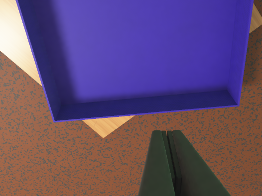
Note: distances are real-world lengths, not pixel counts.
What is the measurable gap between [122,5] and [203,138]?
0.935 ft

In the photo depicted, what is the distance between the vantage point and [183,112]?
0.462 metres

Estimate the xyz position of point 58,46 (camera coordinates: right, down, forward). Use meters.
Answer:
(-0.110, -0.078, 0.393)

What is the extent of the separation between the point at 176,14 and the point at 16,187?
0.480 meters

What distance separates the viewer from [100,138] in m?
0.490

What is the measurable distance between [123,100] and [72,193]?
27.1cm

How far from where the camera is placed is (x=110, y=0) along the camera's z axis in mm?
361

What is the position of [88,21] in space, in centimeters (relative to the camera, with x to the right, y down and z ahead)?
(-6.1, -11.1, 37.5)

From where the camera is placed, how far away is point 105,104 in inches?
17.01

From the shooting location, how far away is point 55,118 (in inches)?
16.06

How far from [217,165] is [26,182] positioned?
402mm

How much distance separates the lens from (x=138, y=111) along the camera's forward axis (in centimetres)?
40.2

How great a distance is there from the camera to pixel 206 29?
382mm

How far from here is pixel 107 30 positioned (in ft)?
1.251

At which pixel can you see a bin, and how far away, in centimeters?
(136,45), 39.3 centimeters
